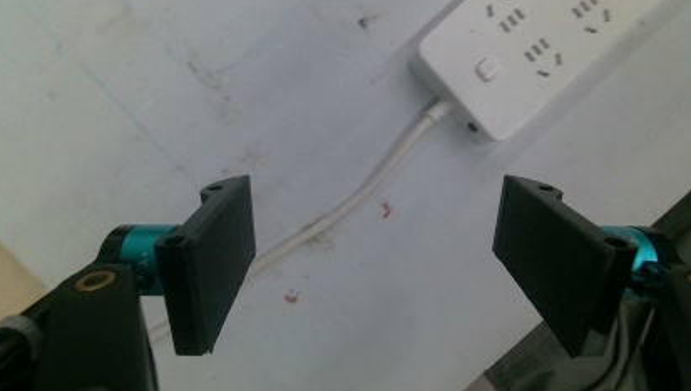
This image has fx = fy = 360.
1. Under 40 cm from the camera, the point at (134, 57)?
yes
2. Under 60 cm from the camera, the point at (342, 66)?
yes
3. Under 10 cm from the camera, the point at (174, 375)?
no
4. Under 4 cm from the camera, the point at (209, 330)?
no
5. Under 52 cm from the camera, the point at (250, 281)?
yes
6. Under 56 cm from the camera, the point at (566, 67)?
yes
